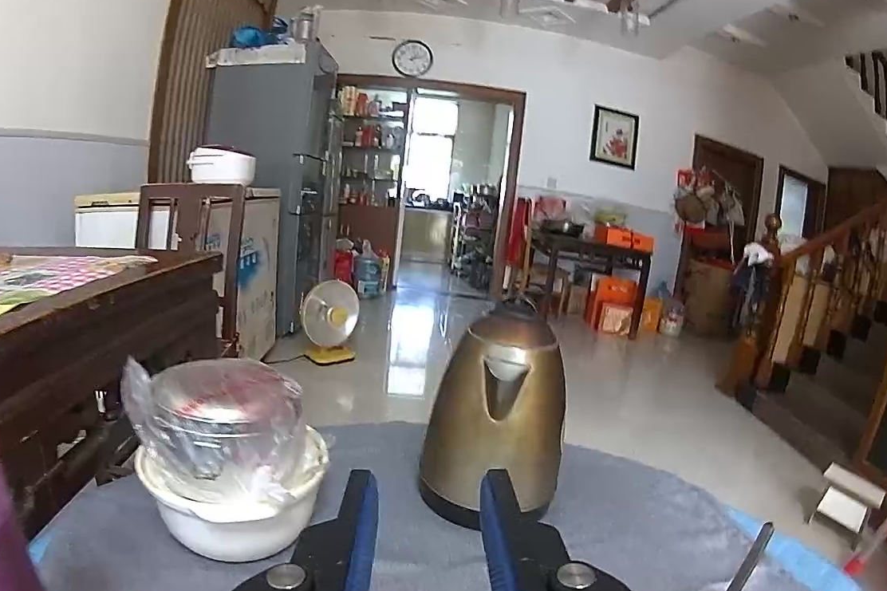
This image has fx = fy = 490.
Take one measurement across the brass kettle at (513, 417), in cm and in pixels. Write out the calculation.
True size ≈ 13.7 cm
Edges: (433, 403), (563, 426)
Size in pixels = √((563 - 433)² + (426 - 403)²) = 132 px
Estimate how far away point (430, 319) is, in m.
3.675
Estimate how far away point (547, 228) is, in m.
3.978
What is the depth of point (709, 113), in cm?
391.6
